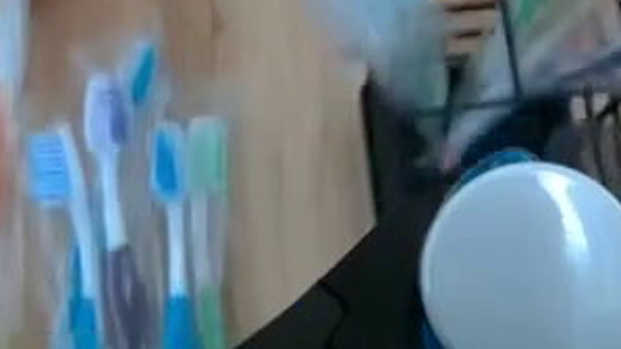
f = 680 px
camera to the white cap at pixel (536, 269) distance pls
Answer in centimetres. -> About 6 cm
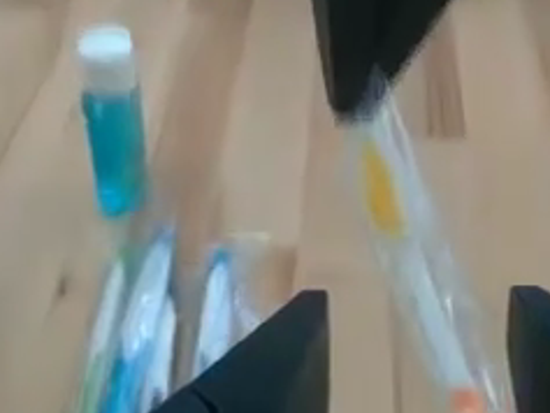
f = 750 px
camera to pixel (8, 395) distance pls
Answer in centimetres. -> About 31 cm
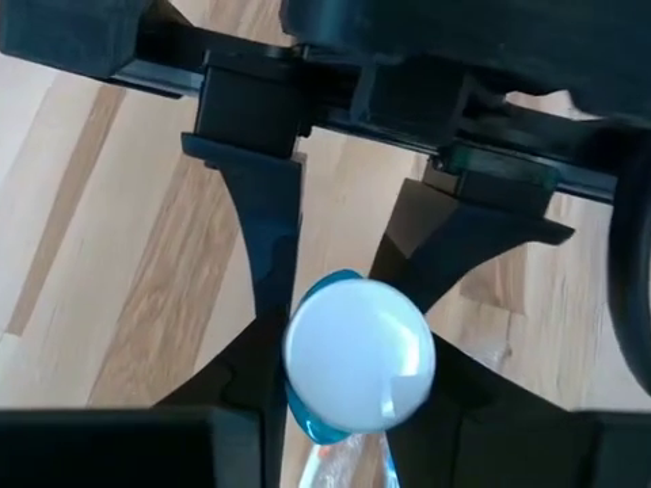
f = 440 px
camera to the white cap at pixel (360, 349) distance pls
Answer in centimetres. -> About 7 cm
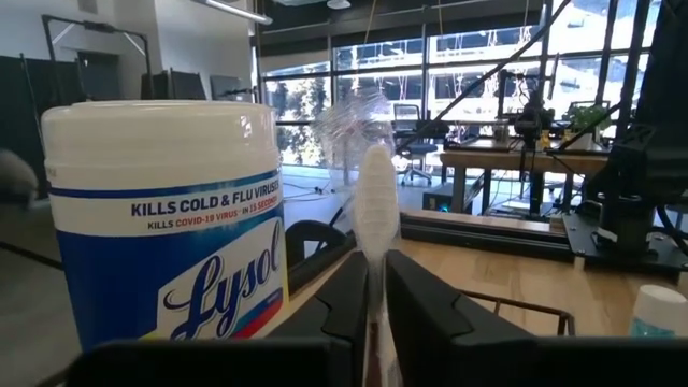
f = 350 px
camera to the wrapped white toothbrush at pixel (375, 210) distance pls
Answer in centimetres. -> About 11 cm
